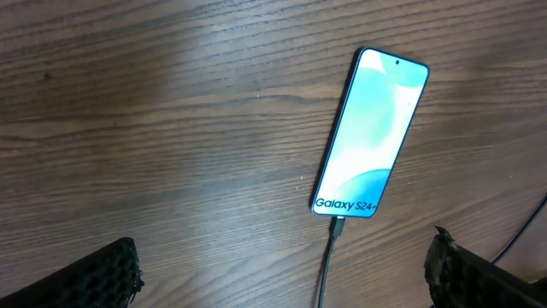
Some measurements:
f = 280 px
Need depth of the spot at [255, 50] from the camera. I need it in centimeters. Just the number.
20.9
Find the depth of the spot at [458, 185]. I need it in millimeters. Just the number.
326
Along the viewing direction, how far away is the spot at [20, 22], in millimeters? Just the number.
165
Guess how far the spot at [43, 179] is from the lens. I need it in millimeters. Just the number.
199
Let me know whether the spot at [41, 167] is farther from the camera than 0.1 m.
yes
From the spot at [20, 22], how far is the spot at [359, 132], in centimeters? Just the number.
25.1
